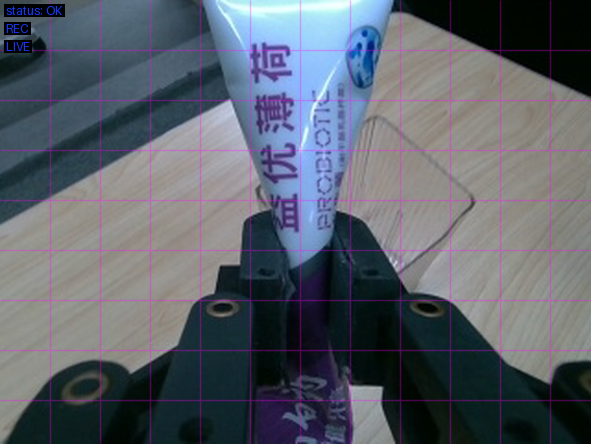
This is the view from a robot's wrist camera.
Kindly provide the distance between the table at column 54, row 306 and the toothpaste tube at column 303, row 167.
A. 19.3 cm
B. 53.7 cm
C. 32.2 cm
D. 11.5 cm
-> C. 32.2 cm
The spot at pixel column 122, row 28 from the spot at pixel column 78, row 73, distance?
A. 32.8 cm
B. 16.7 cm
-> A. 32.8 cm
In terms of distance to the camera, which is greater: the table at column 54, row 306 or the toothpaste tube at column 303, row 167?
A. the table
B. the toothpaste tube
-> A. the table
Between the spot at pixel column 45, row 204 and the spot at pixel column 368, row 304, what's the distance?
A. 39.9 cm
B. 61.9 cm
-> A. 39.9 cm
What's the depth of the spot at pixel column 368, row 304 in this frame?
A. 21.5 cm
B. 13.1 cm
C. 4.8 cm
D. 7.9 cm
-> D. 7.9 cm
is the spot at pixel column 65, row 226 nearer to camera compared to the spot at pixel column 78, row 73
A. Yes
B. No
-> A. Yes
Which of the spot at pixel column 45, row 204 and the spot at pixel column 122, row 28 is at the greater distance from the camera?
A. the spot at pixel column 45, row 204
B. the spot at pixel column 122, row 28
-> B. the spot at pixel column 122, row 28
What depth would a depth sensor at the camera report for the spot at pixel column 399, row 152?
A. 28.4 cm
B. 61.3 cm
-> A. 28.4 cm
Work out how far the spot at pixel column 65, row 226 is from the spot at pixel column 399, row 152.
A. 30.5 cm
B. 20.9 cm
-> A. 30.5 cm
